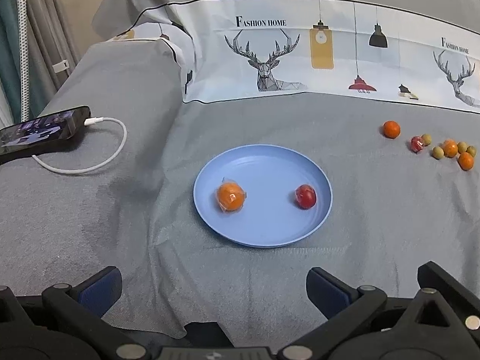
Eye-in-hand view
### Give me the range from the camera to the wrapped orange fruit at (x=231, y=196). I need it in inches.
About 14.9 in

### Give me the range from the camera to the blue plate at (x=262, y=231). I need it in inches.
About 14.6 in

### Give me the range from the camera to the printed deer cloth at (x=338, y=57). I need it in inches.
About 24.6 in

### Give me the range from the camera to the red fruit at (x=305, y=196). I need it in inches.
About 15.0 in

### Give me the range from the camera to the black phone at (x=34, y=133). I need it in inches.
About 11.3 in

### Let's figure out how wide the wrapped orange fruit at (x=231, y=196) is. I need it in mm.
About 39 mm

